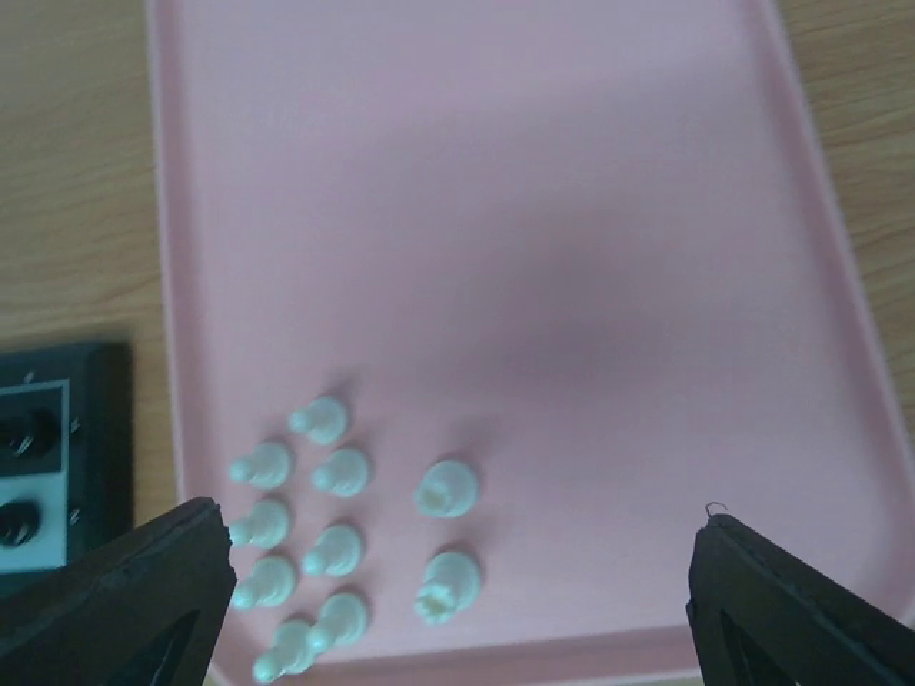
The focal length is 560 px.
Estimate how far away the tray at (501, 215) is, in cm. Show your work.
Real size: about 22.9 cm
Edges: (172, 352), (868, 314)
Apparent size = sqrt((868 - 172)^2 + (352 - 314)^2) = 697 px
Distance from the camera = focal length * real size / apparent size = 560 * 22.9 / 697 = 18.4 cm
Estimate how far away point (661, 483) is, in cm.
17.1
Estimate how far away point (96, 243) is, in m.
0.227
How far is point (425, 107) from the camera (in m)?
0.206
